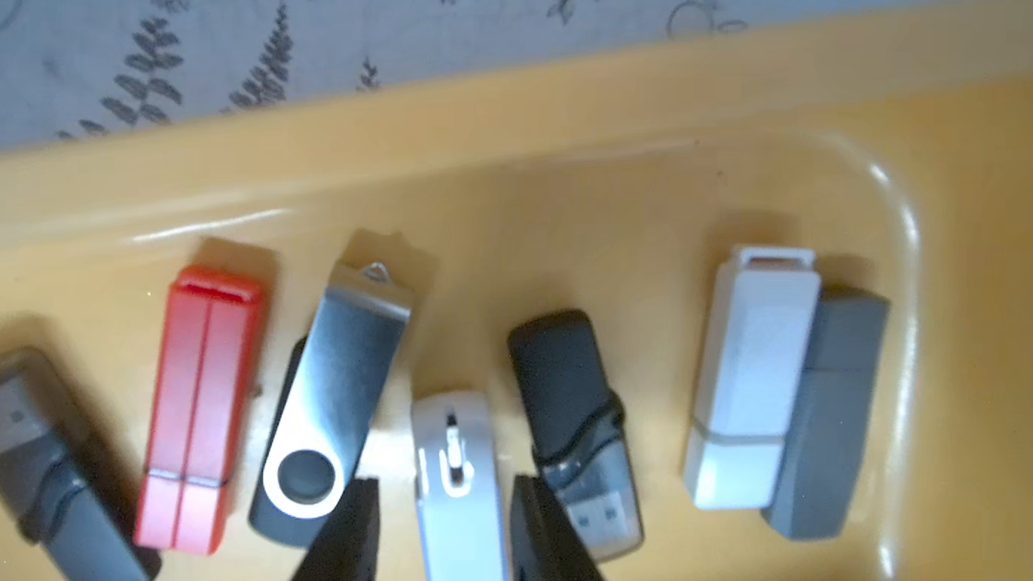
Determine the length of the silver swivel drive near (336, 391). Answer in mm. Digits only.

57

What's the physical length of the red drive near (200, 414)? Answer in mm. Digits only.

57

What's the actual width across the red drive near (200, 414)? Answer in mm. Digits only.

17

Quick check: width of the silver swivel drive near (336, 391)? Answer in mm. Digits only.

18

